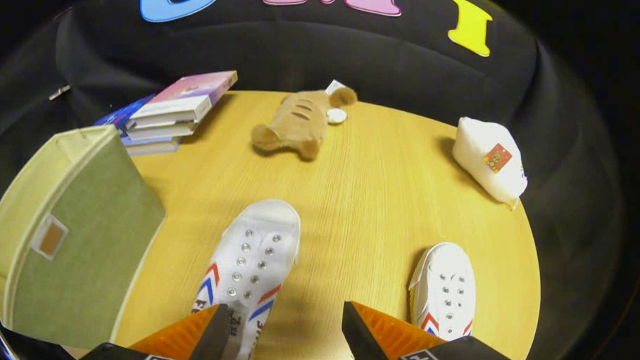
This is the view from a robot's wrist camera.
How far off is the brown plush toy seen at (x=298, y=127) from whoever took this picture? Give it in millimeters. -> 375 millimeters
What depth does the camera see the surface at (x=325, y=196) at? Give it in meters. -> 0.336 meters
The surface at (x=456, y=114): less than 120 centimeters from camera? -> Yes
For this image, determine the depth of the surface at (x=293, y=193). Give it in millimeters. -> 336 millimeters
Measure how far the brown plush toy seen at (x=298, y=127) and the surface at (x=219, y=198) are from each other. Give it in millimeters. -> 183 millimeters
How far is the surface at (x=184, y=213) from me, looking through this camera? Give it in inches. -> 11.5 inches
